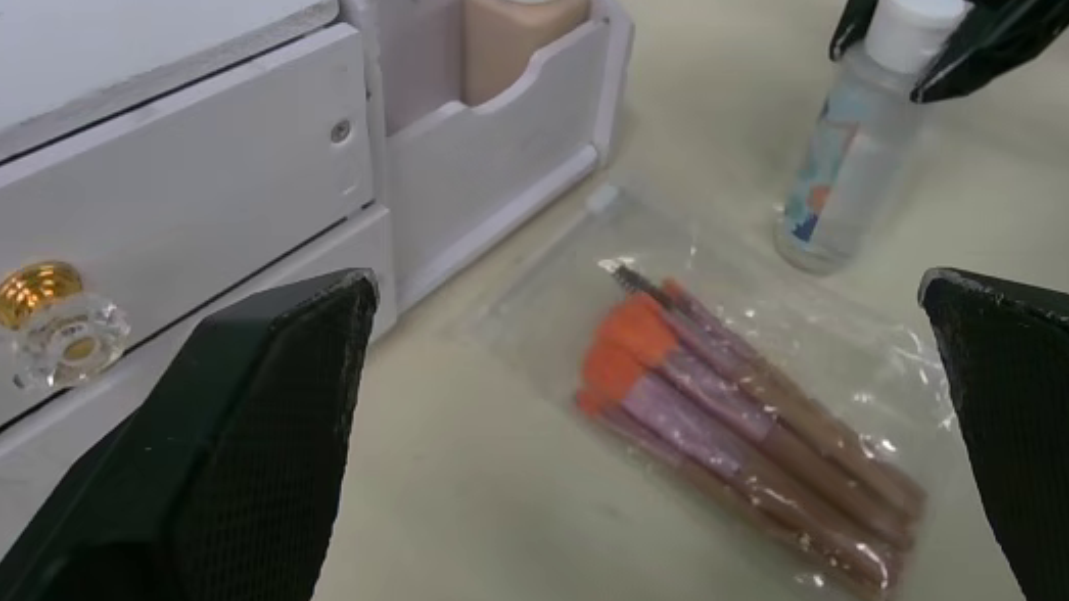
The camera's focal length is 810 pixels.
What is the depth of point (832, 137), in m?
0.263
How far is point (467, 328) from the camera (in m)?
0.258
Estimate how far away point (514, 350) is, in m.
0.254
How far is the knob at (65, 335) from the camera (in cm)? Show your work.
Real size ≈ 2.2 cm
Edge pixels: (42, 264), (81, 382)
Size in pixels = √((81 - 42)² + (382 - 264)²) = 124 px
Depth = focal length · real size / size in pixels = 810 · 2.2 / 124 = 14.4 cm
